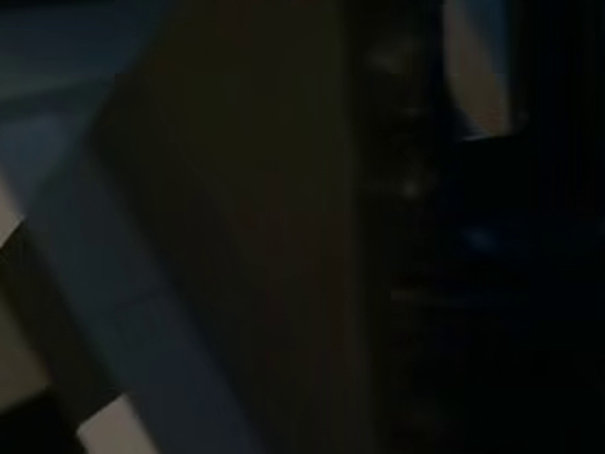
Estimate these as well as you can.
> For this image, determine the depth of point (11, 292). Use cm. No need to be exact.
Roughly 114 cm
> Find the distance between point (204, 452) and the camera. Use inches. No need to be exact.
Roughly 40 in
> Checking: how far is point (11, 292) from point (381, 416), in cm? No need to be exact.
Roughly 113 cm
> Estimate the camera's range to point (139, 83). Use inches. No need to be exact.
Roughly 39 in
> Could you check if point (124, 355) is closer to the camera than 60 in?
Yep
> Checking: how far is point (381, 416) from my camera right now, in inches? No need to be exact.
Roughly 3 in
